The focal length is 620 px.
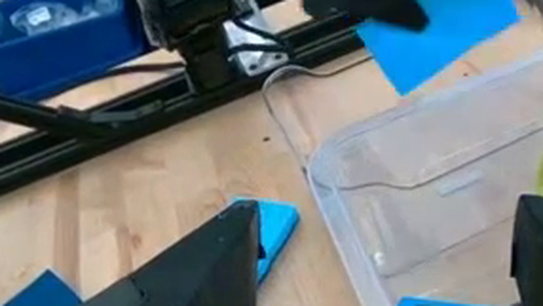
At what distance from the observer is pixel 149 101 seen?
72.0cm

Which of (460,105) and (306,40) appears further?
(306,40)

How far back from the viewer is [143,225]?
0.586 metres

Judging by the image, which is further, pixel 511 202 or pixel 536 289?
pixel 511 202

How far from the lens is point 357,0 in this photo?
1.266 ft

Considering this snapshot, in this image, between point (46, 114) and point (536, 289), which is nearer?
point (536, 289)

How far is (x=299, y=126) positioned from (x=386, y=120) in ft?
0.870

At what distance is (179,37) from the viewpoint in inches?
25.31

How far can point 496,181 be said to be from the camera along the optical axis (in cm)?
42.5

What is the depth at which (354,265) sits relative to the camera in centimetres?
29.6

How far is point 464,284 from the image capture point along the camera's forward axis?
43.2 cm

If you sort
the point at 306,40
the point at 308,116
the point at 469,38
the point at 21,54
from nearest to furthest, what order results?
the point at 469,38
the point at 308,116
the point at 306,40
the point at 21,54

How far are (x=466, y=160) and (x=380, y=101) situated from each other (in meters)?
0.227

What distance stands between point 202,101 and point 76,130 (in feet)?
0.445

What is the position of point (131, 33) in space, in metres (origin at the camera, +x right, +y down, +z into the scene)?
(-0.493, -0.429, 2.216)

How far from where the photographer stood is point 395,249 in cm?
45.7

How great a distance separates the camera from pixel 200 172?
62.2cm

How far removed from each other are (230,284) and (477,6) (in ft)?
1.231

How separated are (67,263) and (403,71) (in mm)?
353

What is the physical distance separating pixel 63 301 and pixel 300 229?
8.04 inches

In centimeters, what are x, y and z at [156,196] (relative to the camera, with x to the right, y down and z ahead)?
(-11.0, 4.1, 61.1)

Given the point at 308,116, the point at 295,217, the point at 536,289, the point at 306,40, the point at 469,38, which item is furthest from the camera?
the point at 306,40

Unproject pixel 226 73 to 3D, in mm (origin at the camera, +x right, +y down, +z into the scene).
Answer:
(-48, -90, 689)
